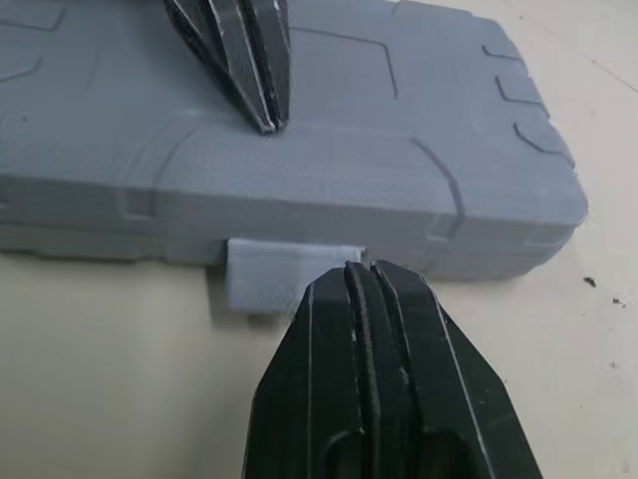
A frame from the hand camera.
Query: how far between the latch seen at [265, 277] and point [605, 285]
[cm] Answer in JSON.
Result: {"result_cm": 15.0}
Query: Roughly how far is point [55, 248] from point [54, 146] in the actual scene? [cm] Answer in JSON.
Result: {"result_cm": 3.4}
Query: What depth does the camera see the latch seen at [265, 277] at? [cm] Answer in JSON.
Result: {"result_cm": 12.9}
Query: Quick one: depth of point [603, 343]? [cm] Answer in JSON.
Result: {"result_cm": 17.3}
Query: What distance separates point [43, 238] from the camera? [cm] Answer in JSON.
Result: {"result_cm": 12.7}
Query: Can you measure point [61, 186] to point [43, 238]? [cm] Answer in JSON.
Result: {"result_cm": 2.5}
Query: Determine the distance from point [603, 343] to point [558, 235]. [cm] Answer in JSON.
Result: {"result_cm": 5.8}
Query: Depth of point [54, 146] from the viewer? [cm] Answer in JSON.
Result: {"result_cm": 11.1}
